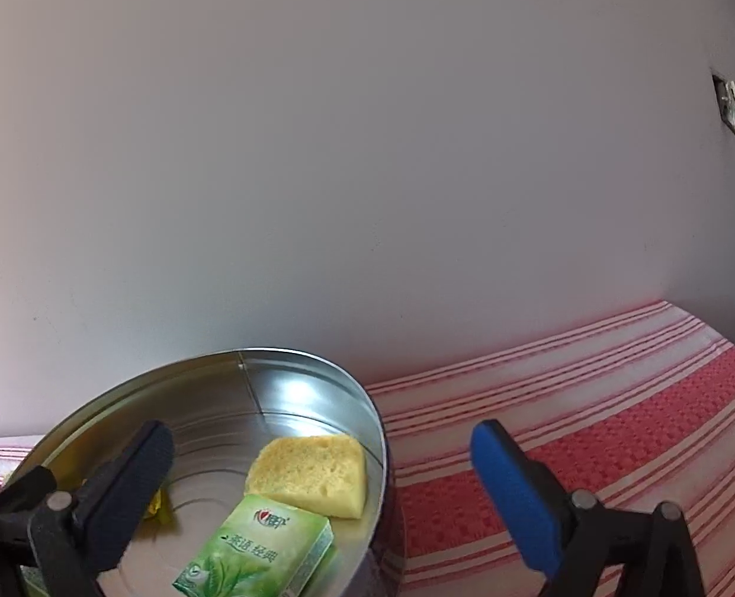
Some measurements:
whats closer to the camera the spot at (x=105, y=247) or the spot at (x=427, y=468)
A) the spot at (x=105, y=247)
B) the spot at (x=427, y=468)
B
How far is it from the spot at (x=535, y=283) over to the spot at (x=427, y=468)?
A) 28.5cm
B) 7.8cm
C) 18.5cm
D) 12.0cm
C
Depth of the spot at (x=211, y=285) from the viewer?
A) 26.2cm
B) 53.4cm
A
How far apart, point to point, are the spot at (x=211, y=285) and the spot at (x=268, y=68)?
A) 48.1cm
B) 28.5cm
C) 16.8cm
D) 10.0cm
C
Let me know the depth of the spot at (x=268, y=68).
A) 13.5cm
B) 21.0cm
B
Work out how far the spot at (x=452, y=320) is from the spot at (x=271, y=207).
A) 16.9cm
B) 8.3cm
A
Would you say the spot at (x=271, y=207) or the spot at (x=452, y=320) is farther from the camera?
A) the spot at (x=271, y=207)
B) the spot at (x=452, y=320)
B
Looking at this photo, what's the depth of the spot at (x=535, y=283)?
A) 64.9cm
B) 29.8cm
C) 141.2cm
B
